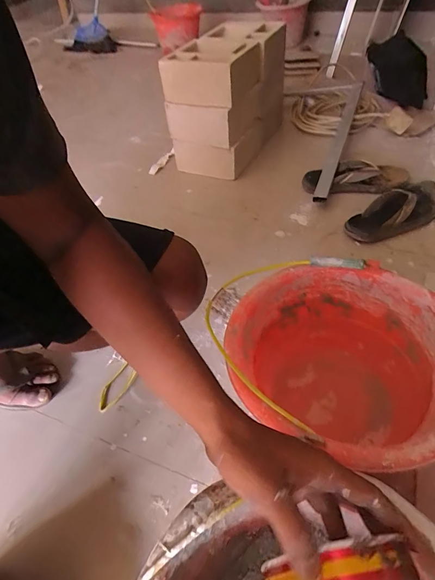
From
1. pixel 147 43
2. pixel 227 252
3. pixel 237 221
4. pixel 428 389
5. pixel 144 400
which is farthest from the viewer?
pixel 147 43

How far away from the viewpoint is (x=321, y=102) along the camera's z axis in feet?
4.700

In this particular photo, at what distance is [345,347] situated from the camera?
1.935ft

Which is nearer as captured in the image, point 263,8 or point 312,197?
point 312,197

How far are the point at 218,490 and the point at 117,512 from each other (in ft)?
0.848

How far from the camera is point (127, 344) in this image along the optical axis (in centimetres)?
32.8

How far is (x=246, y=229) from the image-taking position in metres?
0.947

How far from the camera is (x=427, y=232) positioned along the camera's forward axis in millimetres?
840

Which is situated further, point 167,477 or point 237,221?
point 237,221

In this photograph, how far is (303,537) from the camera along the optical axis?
21.7 cm

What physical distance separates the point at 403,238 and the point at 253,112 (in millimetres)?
591

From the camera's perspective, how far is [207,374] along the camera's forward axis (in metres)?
0.319

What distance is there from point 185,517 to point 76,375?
0.415 meters

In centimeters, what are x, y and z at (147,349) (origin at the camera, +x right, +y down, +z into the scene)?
(-6.3, 5.3, 32.1)

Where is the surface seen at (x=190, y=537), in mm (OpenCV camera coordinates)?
(-24, 213, 309)

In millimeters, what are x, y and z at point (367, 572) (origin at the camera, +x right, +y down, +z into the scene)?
(90, 169, 214)

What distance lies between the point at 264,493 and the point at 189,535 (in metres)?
0.120

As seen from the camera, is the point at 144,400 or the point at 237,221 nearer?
the point at 144,400

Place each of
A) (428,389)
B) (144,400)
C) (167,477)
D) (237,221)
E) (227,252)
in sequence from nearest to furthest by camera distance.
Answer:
(428,389) < (167,477) < (144,400) < (227,252) < (237,221)

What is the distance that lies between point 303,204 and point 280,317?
511 mm

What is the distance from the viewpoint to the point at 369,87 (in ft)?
4.752

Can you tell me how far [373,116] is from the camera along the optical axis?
3.915 ft

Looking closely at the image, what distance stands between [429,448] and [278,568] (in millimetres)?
199
